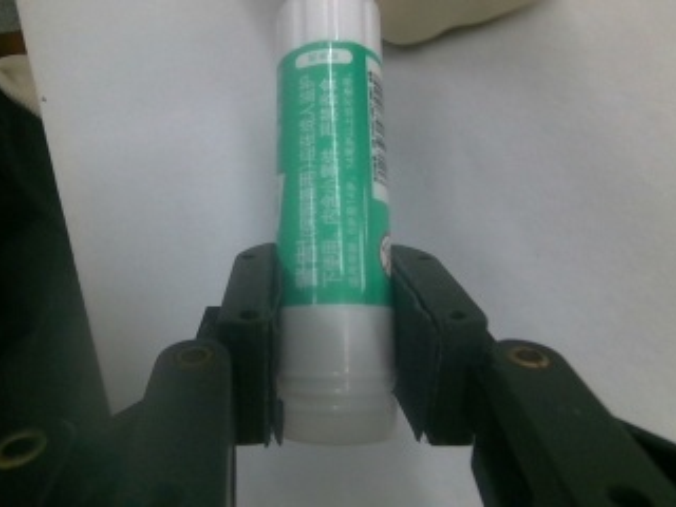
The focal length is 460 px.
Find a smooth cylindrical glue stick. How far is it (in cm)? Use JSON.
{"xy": [336, 317], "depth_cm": 7.8}
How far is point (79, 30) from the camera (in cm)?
18.0
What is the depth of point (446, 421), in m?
0.072
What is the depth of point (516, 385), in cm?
6.1
